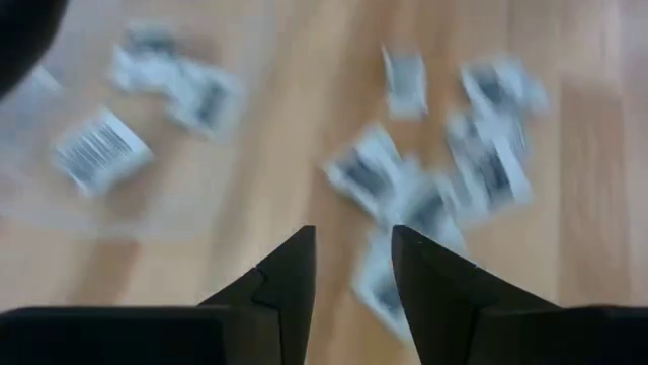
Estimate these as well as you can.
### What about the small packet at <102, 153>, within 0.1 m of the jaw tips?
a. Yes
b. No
b

